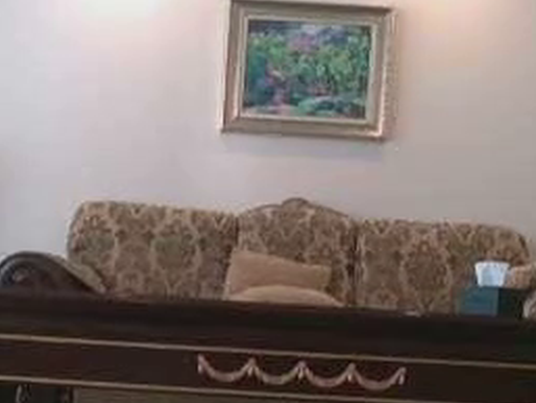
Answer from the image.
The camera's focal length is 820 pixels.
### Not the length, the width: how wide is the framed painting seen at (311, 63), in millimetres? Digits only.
795

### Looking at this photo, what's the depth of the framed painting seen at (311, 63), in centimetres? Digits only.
400.1

